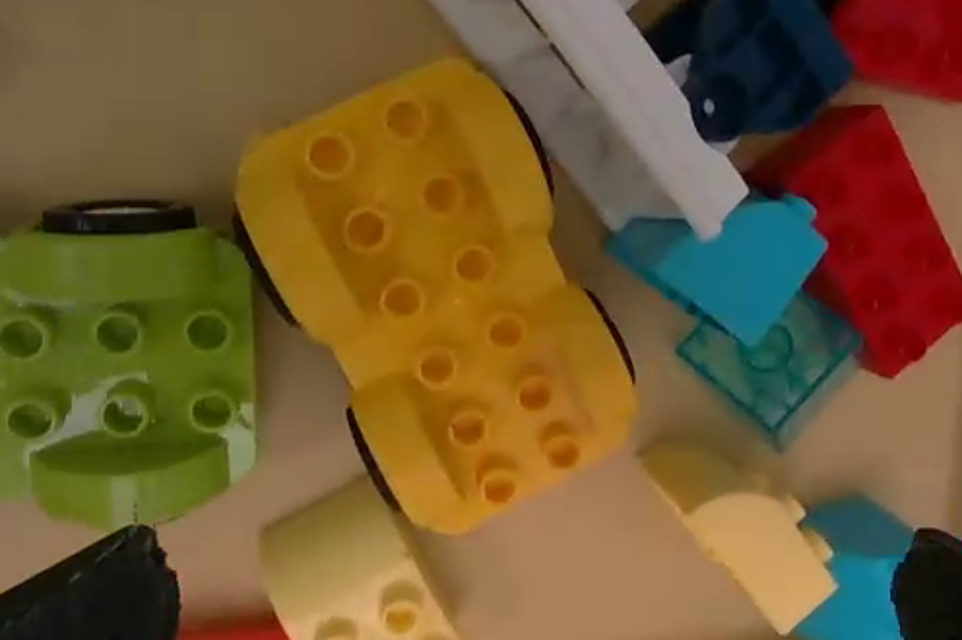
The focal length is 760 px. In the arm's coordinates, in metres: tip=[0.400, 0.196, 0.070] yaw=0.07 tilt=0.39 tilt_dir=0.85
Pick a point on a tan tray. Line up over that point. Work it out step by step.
Tan tray: at (142, 39)
Where the gripper would land: (435, 402)
Gap right in the picture ≈ -0.055 m
Gap up in the picture ≈ 0.075 m
Picture right, in the arm's axes = (cos(yaw), sin(yaw)) = (cos(0.07), sin(0.07)) = (0.998, 0.070)
Picture up, in the arm's axes = (-sin(yaw), cos(yaw)) = (-0.070, 0.998)
Move = gap right * picture right + gap up * picture up = -0.055 * (0.998, 0.070) + 0.075 * (-0.070, 0.998) = (-0.060, 0.071) m
Target = tip + move = (0.400, 0.196) + (-0.060, 0.071) = (0.340, 0.267) m
Length of the move = sqrt((-0.060)^2 + 0.071^2) = 0.093 m
Lined up before the move (within 0.02 m)? 0.093 >= 0.02, so no
